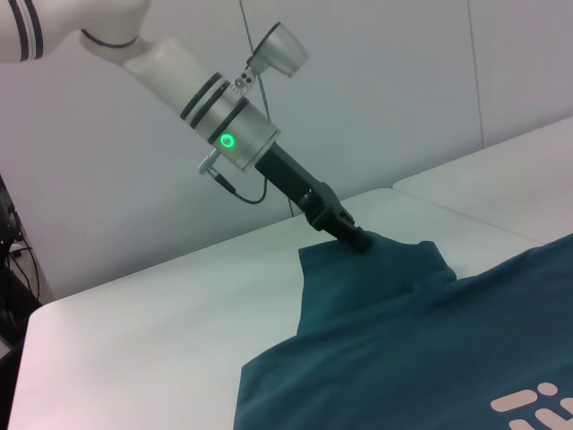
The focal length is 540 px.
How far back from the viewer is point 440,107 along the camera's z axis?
0.972 m

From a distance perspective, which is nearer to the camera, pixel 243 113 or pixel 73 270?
pixel 243 113

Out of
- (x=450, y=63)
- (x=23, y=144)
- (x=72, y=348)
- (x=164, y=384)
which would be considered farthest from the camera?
(x=450, y=63)

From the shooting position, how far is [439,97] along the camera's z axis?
96.5cm

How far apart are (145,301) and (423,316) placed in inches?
15.22

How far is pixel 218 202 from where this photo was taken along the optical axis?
0.891 metres

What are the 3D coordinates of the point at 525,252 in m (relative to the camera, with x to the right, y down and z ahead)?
(0.260, 0.039, 0.611)

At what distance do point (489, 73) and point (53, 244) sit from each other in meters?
0.793

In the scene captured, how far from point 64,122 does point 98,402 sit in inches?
16.68

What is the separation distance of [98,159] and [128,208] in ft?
0.285

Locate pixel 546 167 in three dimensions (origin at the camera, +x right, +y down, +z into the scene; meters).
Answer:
(0.389, -0.075, 0.837)

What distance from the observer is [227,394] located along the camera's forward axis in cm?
50.4

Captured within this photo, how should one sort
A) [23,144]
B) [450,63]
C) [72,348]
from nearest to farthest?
[72,348], [23,144], [450,63]

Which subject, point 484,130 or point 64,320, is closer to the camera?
point 64,320

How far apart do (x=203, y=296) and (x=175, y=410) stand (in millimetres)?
226

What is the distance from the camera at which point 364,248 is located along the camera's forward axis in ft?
2.161

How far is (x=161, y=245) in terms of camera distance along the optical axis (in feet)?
2.889

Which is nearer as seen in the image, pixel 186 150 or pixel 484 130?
pixel 186 150

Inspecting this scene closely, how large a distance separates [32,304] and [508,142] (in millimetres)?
1578

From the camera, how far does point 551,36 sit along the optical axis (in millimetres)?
1006

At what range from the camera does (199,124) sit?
0.570 metres

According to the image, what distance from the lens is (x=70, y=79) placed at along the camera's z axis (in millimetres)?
768

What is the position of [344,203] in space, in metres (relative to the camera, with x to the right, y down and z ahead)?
(0.088, -0.022, 0.914)
